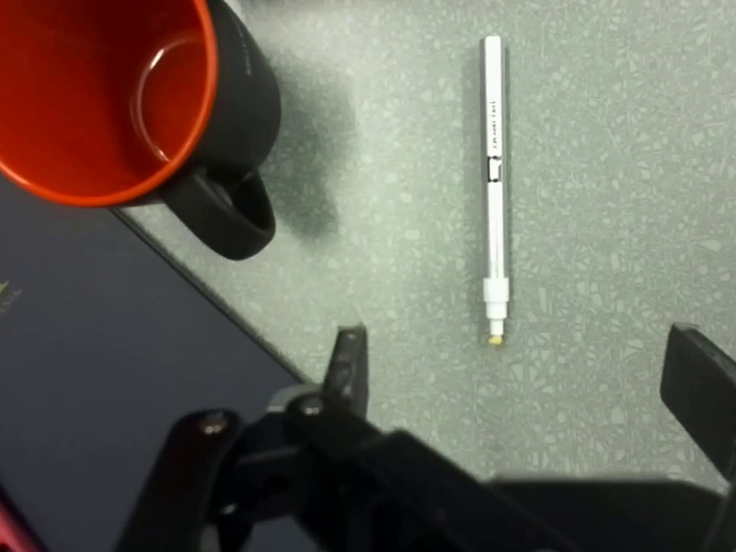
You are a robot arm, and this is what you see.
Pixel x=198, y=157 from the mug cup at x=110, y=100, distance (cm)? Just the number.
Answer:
9.4
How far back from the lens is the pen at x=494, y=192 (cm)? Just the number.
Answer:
23.7
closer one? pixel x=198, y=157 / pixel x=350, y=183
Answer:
pixel x=198, y=157
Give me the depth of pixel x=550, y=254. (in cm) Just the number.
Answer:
23.9
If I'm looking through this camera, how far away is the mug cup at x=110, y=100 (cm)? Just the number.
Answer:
24.7
